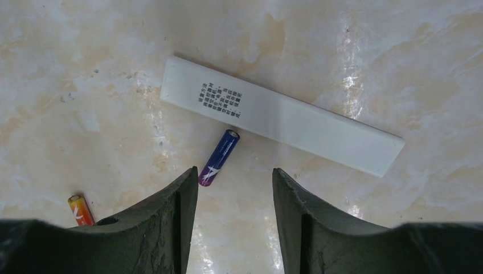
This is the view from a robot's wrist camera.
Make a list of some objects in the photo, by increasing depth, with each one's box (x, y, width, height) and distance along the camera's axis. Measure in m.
long white box: [161, 57, 244, 120], 0.151 m
dark blue battery: [199, 130, 41, 57], 0.156 m
orange battery: [68, 195, 27, 30], 0.193 m

